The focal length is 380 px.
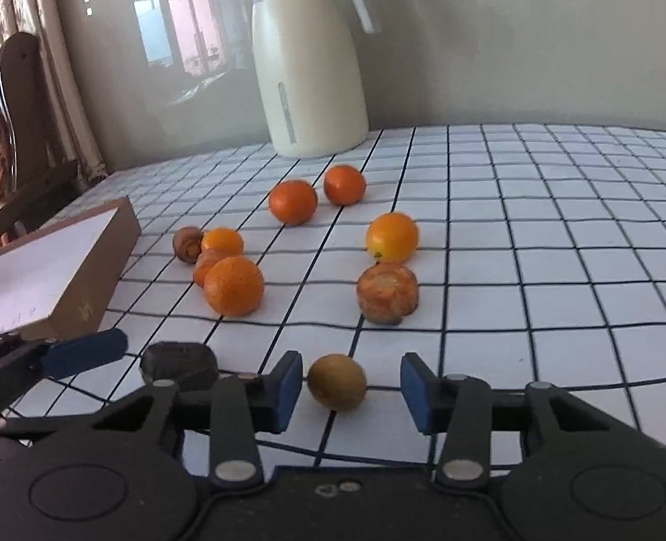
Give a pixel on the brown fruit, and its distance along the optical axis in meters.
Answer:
[337,381], 0.160 meters

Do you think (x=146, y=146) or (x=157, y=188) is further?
(x=146, y=146)

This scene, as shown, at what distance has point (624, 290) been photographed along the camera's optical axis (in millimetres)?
186

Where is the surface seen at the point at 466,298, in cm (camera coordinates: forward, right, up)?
(21.6, 7.8, -1.6)

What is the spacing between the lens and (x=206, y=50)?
1.813 feet

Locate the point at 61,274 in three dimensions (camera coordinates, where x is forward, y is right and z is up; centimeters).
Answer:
(35.4, -30.4, -0.4)

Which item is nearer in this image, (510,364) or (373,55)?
(510,364)

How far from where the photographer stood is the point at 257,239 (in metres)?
0.326

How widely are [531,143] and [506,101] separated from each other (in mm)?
122

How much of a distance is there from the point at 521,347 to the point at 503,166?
0.246 metres

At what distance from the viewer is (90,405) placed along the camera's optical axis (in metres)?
0.195

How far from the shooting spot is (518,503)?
4.5 cm

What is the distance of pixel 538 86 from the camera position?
17.80 inches

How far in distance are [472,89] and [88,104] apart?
76.9cm

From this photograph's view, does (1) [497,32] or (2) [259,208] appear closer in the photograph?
(2) [259,208]

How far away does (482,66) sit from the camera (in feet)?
1.519

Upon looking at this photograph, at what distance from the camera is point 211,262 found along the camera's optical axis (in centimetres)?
26.3

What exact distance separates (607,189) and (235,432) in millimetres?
362
